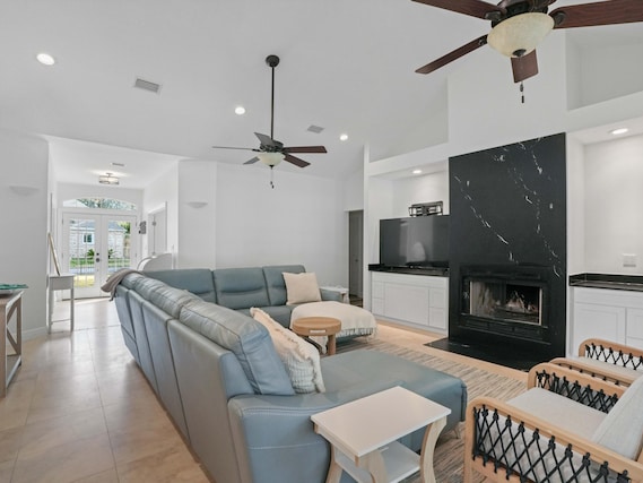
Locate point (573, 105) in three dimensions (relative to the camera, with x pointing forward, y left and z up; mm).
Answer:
(3713, -2868, 1541)

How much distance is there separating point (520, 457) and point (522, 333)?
300 cm

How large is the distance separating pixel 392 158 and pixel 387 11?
2.26m

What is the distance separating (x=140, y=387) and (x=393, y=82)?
16.0 ft

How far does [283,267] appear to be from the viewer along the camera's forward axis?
5.41m

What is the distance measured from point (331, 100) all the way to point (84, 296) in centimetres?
739

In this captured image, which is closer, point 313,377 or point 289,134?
point 313,377

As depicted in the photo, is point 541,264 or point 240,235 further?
point 240,235

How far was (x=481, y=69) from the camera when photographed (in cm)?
436

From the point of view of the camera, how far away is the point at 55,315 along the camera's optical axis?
6164 millimetres

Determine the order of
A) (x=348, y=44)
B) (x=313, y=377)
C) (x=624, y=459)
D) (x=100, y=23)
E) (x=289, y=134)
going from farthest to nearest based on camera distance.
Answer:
1. (x=289, y=134)
2. (x=348, y=44)
3. (x=100, y=23)
4. (x=313, y=377)
5. (x=624, y=459)

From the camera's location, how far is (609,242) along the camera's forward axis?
3746 millimetres

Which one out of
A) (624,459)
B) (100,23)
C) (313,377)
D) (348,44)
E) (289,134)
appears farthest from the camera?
(289,134)

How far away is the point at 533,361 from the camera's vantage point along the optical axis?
376cm

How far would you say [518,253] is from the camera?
13.1 feet

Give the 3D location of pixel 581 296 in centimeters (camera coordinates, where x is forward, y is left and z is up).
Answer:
(354, -282, -60)

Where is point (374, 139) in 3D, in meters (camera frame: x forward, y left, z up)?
(6.12, -0.98, 1.86)

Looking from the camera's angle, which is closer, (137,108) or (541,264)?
(541,264)

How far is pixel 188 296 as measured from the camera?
222cm

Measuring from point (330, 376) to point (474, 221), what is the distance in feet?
10.7

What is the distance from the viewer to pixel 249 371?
4.79 ft

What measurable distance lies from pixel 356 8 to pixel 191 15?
1.72 metres

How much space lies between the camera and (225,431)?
4.97 feet
